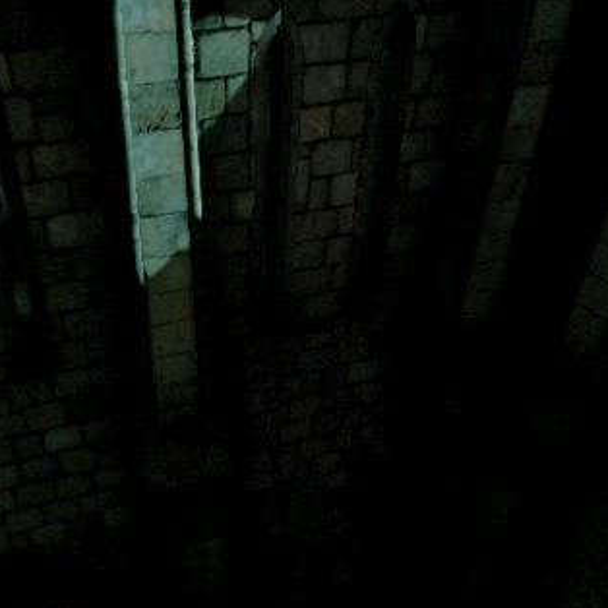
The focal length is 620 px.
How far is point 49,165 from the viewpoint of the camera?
4464 millimetres

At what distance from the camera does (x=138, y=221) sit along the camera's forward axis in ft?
14.7

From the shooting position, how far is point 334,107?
17.5 feet

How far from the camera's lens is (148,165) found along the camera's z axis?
4343 millimetres

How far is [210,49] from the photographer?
15.2 ft

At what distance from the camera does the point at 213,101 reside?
190 inches

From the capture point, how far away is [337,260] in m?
6.07

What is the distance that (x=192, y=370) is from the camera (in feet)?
17.6
